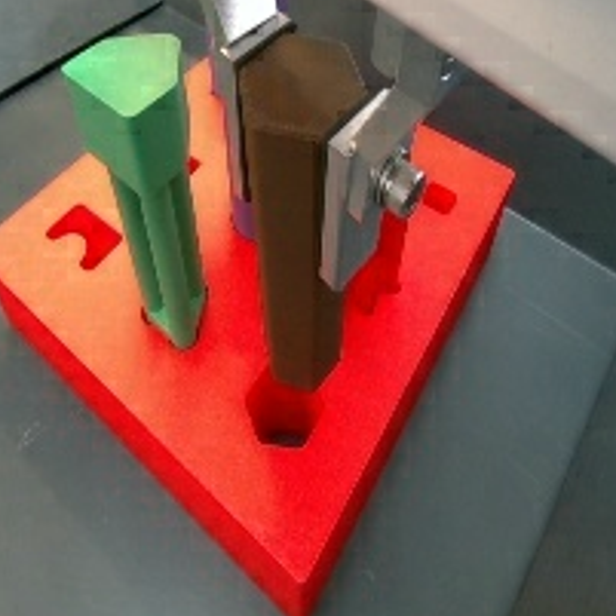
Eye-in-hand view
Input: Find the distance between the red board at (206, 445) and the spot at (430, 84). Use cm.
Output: 14.7 centimeters
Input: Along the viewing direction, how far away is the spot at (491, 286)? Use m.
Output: 0.322 meters
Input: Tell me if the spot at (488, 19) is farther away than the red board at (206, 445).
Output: no
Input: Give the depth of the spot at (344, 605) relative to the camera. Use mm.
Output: 221 millimeters
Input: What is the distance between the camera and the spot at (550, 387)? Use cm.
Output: 28.4 centimeters
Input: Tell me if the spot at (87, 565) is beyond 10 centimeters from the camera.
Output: yes
